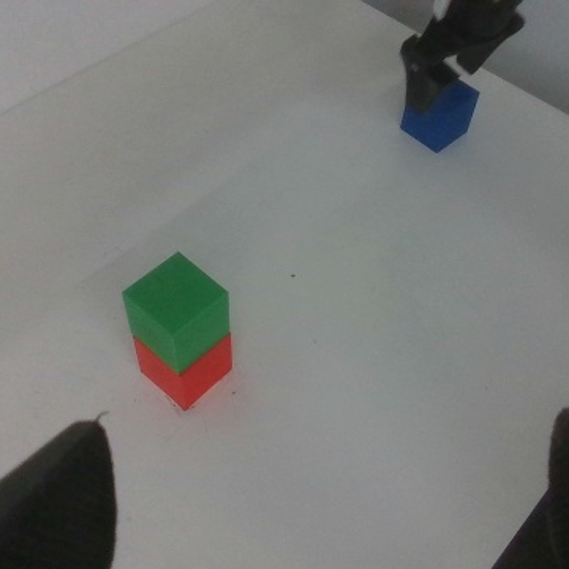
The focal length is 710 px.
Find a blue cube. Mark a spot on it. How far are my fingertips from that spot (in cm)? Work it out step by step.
Where the fingertips would meet: pixel (336, 460), depth ~ 11.9 cm
Blue cube: pixel (435, 127), depth ~ 69.0 cm
Forward = object depth - fingertip depth = 69.0 - 11.9 = 57.1 cm
Right of the fingertips ~ 11.3 cm
Down from the fingertips ~ -18.4 cm
Total distance = sqrt(forward**2 + right**2 + down**2) = sqrt(57.1**2 + 11.3**2 + (-18.4)**2) = 61.0 cm
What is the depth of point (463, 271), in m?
0.624
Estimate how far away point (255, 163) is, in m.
0.690
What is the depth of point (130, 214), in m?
0.647
